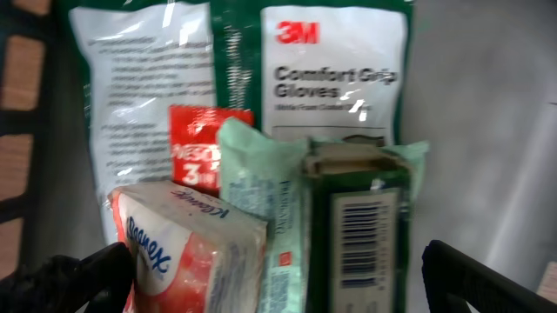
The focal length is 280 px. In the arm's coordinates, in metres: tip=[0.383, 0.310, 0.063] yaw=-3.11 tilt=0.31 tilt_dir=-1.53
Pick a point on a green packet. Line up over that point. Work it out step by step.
Green packet: at (312, 53)
Where the gripper would land: (276, 244)
Offset right in the image ≈ 0.013 m
Offset up in the image ≈ 0.073 m
Image right, in the arm's axes = (cos(yaw), sin(yaw)) = (cos(-3.11), sin(-3.11)) = (-1.000, -0.032)
Image up, in the arm's axes = (-sin(yaw), cos(yaw)) = (0.032, -1.000)
Move = offset right · image right + offset up · image up = 0.013 · (-1.000, -0.032) + 0.073 · (0.032, -1.000) = (-0.011, -0.073) m
New position = tip + move = (0.383, 0.310) + (-0.011, -0.073) = (0.372, 0.237) m
Length of the move = √((-0.011)² + (-0.073)²) = 0.074 m
Lined up already (within 0.02 m)? 0.074 ≥ 0.02, so no
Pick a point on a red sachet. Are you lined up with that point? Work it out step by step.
Red sachet: at (196, 121)
Where the gripper would land: (276, 244)
Offset right in the image ≈ -0.034 m
Offset up in the image ≈ 0.045 m
Image right, in the arm's axes = (cos(yaw), sin(yaw)) = (cos(-3.11), sin(-3.11)) = (-1.000, -0.032)
Image up, in the arm's axes = (-sin(yaw), cos(yaw)) = (0.032, -1.000)
Move = offset right · image right + offset up · image up = -0.034 · (-1.000, -0.032) + 0.045 · (0.032, -1.000) = (0.035, -0.044) m
New position = tip + move = (0.383, 0.310) + (0.035, -0.044) = (0.418, 0.266) m
Length of the move = √(0.035² + (-0.044)²) = 0.056 m
Lined up (within 0.02 m)? 0.056 ≥ 0.02, so no
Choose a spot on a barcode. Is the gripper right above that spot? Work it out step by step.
Barcode: at (360, 213)
Where the gripper would land: (276, 244)
Offset right in the image ≈ 0.022 m
Offset up in the image ≈ 0.023 m
Image right, in the arm's axes = (cos(yaw), sin(yaw)) = (cos(-3.11), sin(-3.11)) = (-1.000, -0.032)
Image up, in the arm's axes = (-sin(yaw), cos(yaw)) = (0.032, -1.000)
Move = offset right · image right + offset up · image up = 0.022 · (-1.000, -0.032) + 0.023 · (0.032, -1.000) = (-0.021, -0.024) m
New position = tip + move = (0.383, 0.310) + (-0.021, -0.024) = (0.362, 0.286) m
Length of the move = √((-0.021)² + (-0.024)²) = 0.032 m
Lined up (within 0.02 m)? 0.032 ≥ 0.02, so no
